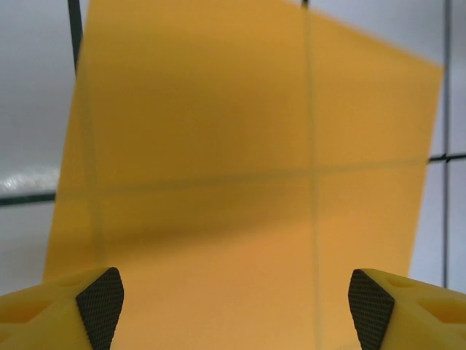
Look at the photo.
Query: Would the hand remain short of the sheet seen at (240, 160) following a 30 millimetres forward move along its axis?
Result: yep
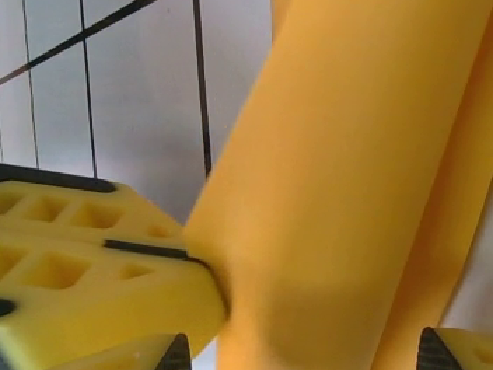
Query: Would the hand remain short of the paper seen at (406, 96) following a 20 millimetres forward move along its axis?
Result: nope
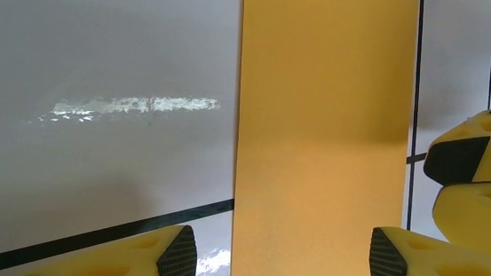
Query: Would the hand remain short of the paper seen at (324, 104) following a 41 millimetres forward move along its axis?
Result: yep
